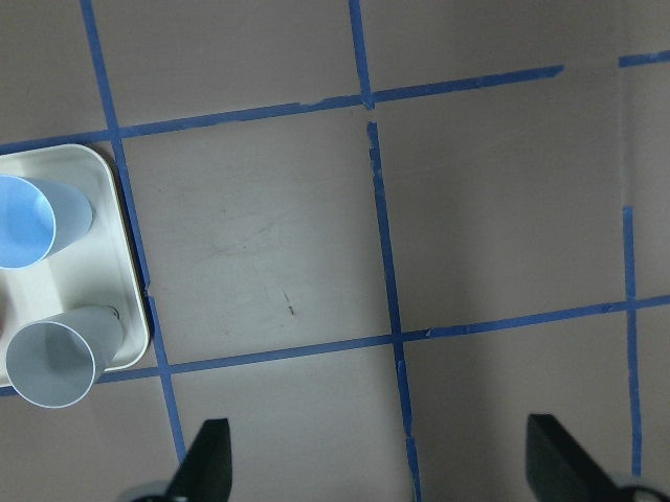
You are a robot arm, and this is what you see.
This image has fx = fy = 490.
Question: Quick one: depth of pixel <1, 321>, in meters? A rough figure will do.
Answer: 0.48 m

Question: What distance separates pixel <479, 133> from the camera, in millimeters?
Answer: 460 mm

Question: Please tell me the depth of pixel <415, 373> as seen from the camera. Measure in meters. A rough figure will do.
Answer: 0.50 m

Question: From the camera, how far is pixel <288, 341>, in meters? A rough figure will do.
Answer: 0.49 m

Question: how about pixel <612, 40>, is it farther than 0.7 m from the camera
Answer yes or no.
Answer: No

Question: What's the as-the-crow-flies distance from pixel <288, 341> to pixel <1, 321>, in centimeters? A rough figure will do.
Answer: 29 cm

